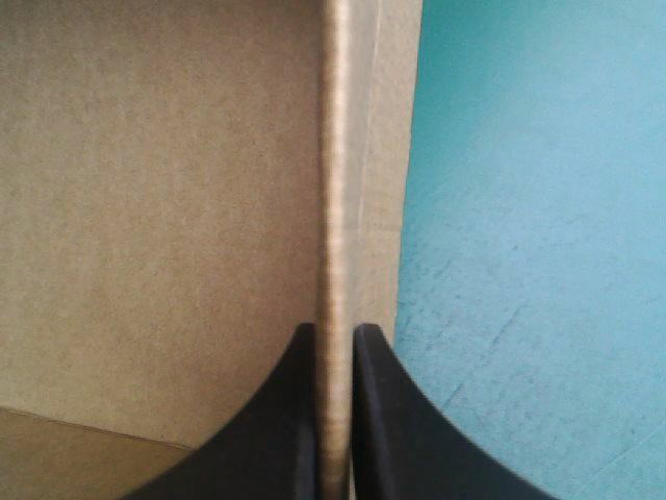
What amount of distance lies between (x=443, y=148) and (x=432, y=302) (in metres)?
0.104

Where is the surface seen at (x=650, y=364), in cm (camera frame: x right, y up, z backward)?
(17.5, -7.6, -28.5)

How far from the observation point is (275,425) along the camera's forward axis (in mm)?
77

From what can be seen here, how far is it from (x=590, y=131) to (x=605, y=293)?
10.7cm

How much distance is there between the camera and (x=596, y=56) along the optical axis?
0.355 meters

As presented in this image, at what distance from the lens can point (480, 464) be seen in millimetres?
68

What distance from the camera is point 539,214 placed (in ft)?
1.050

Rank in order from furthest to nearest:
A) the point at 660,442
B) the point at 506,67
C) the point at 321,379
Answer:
the point at 506,67 > the point at 660,442 > the point at 321,379

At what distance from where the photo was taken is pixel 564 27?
365mm

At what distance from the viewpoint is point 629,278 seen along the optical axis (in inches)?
11.91

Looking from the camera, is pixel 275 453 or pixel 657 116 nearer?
pixel 275 453

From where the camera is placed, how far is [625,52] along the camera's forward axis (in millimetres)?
354

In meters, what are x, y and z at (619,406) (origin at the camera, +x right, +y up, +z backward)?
(0.154, -0.097, -0.279)

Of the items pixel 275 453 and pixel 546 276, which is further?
pixel 546 276

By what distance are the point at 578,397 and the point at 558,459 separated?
1.36 inches

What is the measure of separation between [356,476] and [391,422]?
0.99 inches

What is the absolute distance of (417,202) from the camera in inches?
12.99

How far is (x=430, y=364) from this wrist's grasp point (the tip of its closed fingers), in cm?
18.7

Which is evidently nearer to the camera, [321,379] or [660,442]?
[321,379]

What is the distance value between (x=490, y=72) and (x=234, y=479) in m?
0.348

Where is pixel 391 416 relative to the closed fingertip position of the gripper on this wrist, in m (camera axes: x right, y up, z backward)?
(0.008, 0.002, 0.042)

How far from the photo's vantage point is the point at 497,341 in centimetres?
29.6

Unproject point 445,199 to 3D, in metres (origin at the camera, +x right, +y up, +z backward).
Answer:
(0.073, 0.017, -0.329)

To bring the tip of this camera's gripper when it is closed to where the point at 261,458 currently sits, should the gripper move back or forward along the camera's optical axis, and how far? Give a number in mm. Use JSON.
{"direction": "back", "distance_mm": 55}

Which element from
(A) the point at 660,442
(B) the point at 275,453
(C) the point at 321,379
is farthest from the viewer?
(A) the point at 660,442

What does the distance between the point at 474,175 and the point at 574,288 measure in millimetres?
90

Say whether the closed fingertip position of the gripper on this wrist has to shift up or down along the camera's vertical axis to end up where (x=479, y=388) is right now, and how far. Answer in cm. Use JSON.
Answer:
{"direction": "down", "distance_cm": 5.8}
